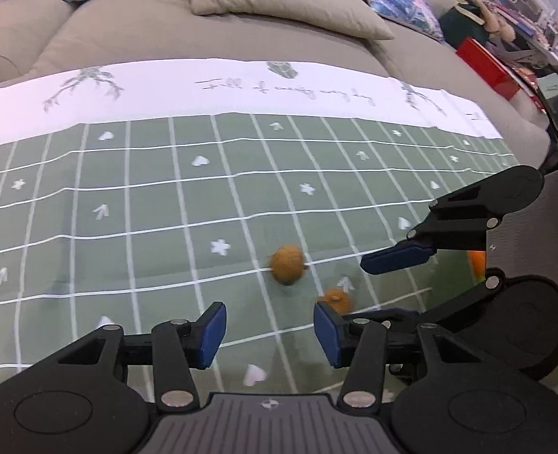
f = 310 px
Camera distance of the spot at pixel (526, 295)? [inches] 4.0 in
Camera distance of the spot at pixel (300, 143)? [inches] 13.5 in
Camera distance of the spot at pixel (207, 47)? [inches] 17.2 in
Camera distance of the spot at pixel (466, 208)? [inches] 6.7 in
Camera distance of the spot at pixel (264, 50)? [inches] 18.5 in
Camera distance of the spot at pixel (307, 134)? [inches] 14.0 in
